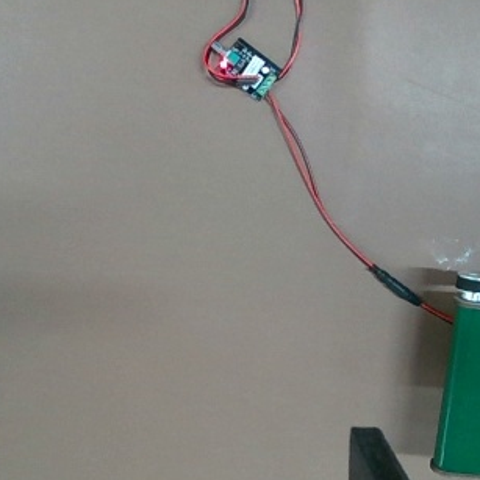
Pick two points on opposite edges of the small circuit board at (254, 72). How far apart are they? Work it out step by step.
Physical span: about 5.0 cm
Edges: (227, 50), (270, 86)
Span in pixels = sqrt((270 - 227)^2 + (86 - 50)^2) = 56 px
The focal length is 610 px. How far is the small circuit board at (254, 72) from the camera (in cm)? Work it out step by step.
Depth = focal length * physical span / span in pixels = 610 * 5.0 / 56 = 54.5 cm
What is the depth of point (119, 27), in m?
0.545
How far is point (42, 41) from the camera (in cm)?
54.7
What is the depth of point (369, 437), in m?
0.141
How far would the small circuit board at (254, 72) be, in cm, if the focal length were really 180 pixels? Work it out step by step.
Depth = focal length * physical span / span in pixels = 180 * 5.0 / 56 = 16.1 cm
